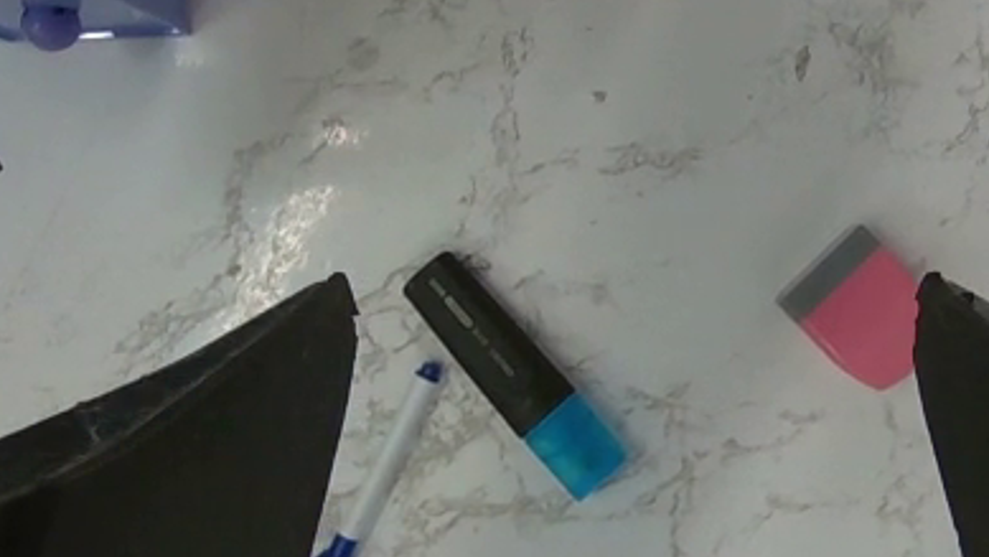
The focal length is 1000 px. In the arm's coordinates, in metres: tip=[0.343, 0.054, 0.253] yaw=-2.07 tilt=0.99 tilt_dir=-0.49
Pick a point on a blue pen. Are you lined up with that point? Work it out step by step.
Blue pen: pixel (377, 487)
Spot straight below the gripper: (645, 304)
Error right in the picture ~ -0.102 m
Error up in the picture ~ -0.068 m
Picture right, in the arm's axes = (cos(yaw), sin(yaw)) = (cos(-2.07), sin(-2.07)) = (-0.479, -0.878)
Picture up, in the arm's axes = (-sin(yaw), cos(yaw)) = (0.878, -0.479)
Move = error right * picture right + error up * picture up = -0.102 * (-0.479, -0.878) + (-0.068) * (0.878, -0.479) = (-0.011, 0.122) m
New position = tip + move = (0.343, 0.054) + (-0.011, 0.122) = (0.332, 0.176) m
Length of the move = sqrt((-0.011)**2 + 0.122**2) = 0.122 m
Lined up (within 0.02 m)? 0.122 >= 0.02, so no
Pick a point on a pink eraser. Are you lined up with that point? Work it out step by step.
Pink eraser: pixel (852, 311)
Spot straight below the gripper: (645, 304)
Error right in the picture ~ 0.077 m
Error up in the picture ~ -0.003 m
Picture right, in the arm's axes = (cos(yaw), sin(yaw)) = (cos(-2.07), sin(-2.07)) = (-0.479, -0.878)
Picture up, in the arm's axes = (-sin(yaw), cos(yaw)) = (0.878, -0.479)
Move = error right * picture right + error up * picture up = 0.077 * (-0.479, -0.878) + (-0.003) * (0.878, -0.479) = (-0.040, -0.066) m
New position = tip + move = (0.343, 0.054) + (-0.040, -0.066) = (0.303, -0.012) m
Length of the move = sqrt((-0.040)**2 + (-0.066)**2) = 0.077 m
Lined up (within 0.02 m)? 0.077 >= 0.02, so no
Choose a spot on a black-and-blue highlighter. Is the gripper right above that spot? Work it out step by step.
Black-and-blue highlighter: pixel (512, 372)
Spot straight below the gripper: (645, 304)
Error right in the picture ~ -0.049 m
Error up in the picture ~ -0.025 m
Picture right, in the arm's axes = (cos(yaw), sin(yaw)) = (cos(-2.07), sin(-2.07)) = (-0.479, -0.878)
Picture up, in the arm's axes = (-sin(yaw), cos(yaw)) = (0.878, -0.479)
Move = error right * picture right + error up * picture up = -0.049 * (-0.479, -0.878) + (-0.025) * (0.878, -0.479) = (0.002, 0.055) m
New position = tip + move = (0.343, 0.054) + (0.002, 0.055) = (0.345, 0.109) m
Length of the move = sqrt(0.002**2 + 0.055**2) = 0.055 m
Lined up (within 0.02 m)? 0.055 >= 0.02, so no
